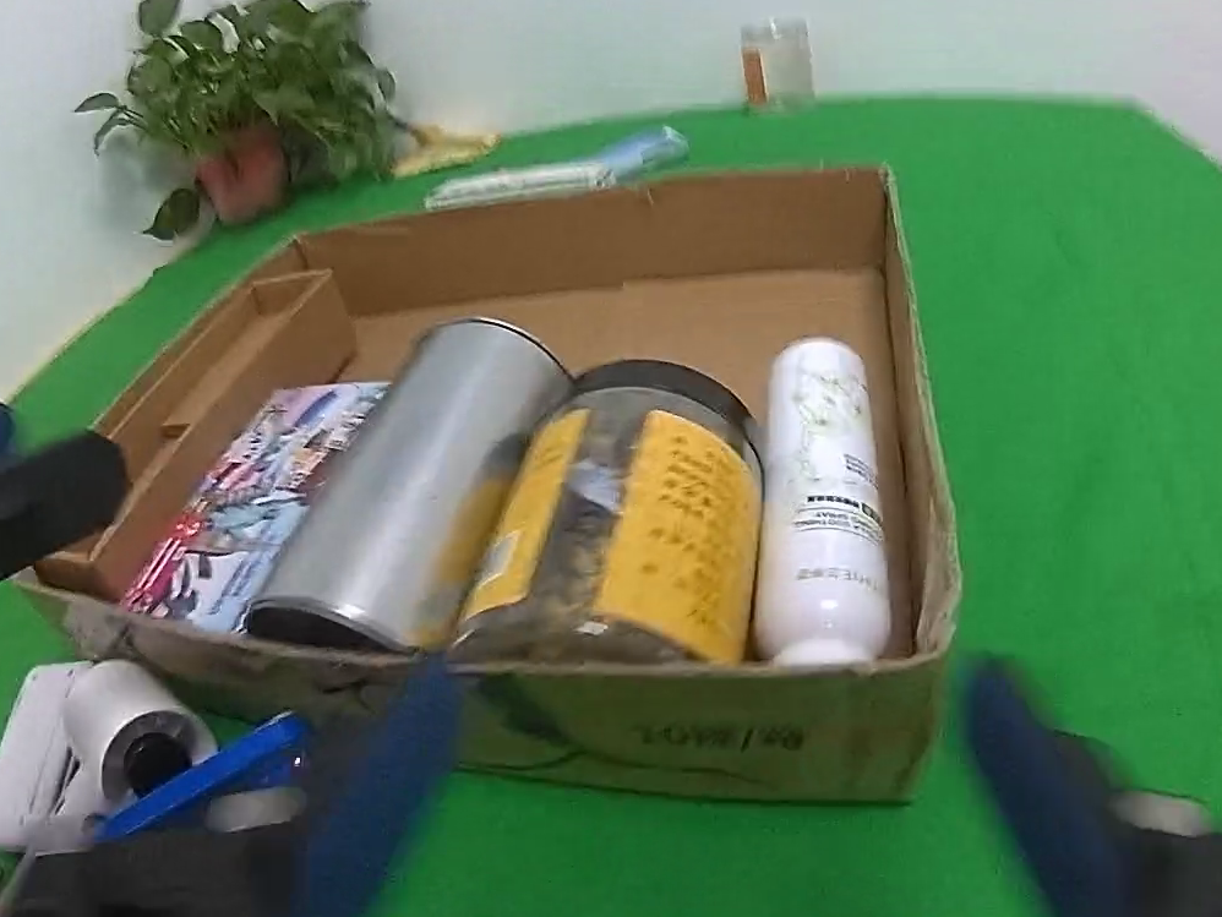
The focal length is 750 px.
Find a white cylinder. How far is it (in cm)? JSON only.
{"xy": [820, 571], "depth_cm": 21.9}
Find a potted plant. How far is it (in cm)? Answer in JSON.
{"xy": [269, 89], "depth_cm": 78.2}
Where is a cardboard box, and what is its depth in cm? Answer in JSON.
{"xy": [712, 272], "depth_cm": 47.2}
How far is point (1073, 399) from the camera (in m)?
0.346
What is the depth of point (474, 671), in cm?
18.4
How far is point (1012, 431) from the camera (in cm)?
33.5
